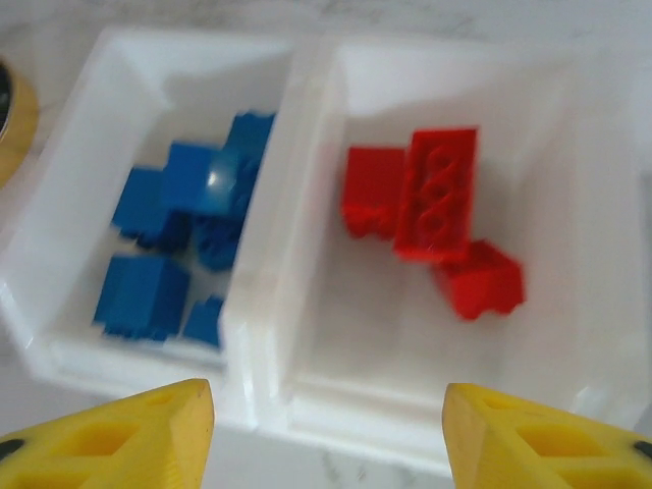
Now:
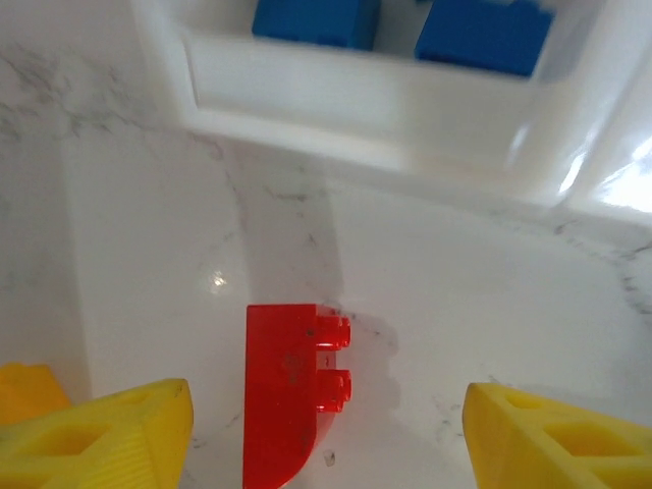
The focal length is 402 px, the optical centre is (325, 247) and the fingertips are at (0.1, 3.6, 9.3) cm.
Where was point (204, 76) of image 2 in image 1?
[61, 359]
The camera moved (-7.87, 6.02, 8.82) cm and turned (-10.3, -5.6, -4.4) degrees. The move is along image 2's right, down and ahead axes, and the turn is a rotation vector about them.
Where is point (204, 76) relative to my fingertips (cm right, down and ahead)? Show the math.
Match in image 1: (61, 359)
Lens distortion: small
Without the rotation = (61, 359) rotated by (10.3, 5.6, 4.4) degrees = (116, 263)
Shift in y = 263 - 76 = 187 px
Pixels from centre = 263 - 247 = 16 px
Depth = (focal length · move down - pixels from centre · move ahead) / shift = (402 · 6.02 - 16 · 8.82) / 187 = (2420.04 - 141.12) / 187 = 2278.92 / 187 = 12.2 cm
Right of the camera = (x - centre x) · depth / focal length = (204 - 325) · 12.2 / 402 = -3.7 cm
Down from the camera = (y - centre y) · depth / focal length = (76 - 247) · 12.2 / 402 = -5.2 cm
Offset = (right, down, depth) - fingertips = (-3.7, -5.2, 12.2) - (0.1, 3.6, 9.3) = (-3.8, -8.8, 2.9) cm
Between the fingers? no
